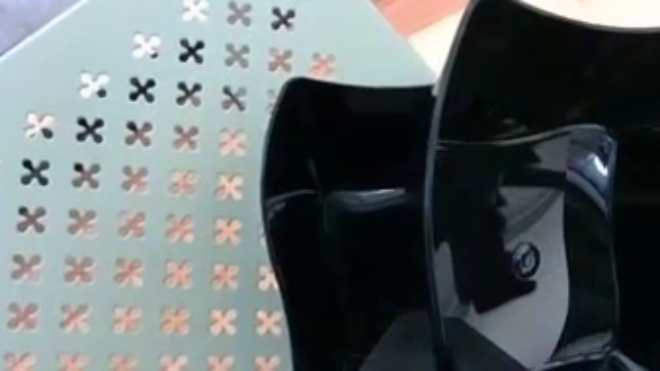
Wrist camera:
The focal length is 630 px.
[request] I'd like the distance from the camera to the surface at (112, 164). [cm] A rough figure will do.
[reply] 16 centimeters.
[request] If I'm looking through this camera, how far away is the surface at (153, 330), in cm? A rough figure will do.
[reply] 15 centimeters.
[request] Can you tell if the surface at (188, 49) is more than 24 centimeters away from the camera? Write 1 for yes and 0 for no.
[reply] 0
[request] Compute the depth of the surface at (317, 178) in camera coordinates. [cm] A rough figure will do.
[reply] 14 centimeters.
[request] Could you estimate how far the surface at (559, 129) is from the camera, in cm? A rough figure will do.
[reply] 13 centimeters.
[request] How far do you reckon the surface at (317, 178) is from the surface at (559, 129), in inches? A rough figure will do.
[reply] 2 inches.
